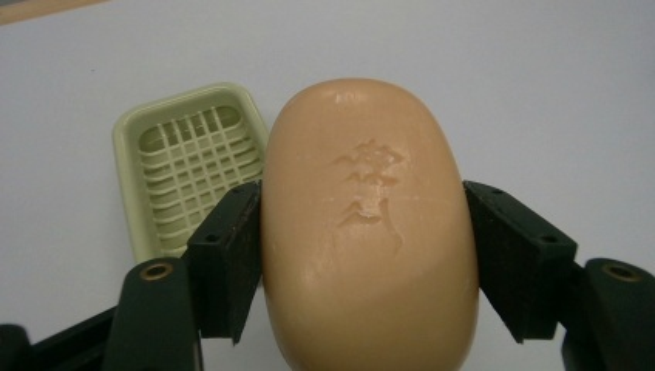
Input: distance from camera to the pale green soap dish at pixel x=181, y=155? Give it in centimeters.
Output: 20.8 cm.
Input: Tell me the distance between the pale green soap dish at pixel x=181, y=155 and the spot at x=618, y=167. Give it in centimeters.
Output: 29.2 cm.
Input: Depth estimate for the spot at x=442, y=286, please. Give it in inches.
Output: 2.9 in.
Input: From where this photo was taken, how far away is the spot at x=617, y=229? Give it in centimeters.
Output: 20.7 cm.
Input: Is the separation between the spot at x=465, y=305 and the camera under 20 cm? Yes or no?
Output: Yes.
